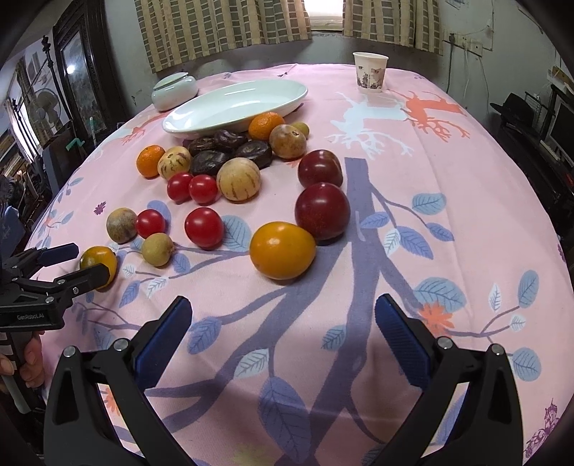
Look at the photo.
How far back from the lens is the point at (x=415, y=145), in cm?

approx. 22.1 centimeters

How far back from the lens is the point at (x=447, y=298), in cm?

approx. 11.6 centimeters

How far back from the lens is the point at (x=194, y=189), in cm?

approx. 19.4 centimeters

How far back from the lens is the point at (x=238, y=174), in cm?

approx. 18.2 centimeters

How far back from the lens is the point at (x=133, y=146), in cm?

approx. 35.3 centimeters

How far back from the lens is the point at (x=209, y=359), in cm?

approx. 11.6 centimeters

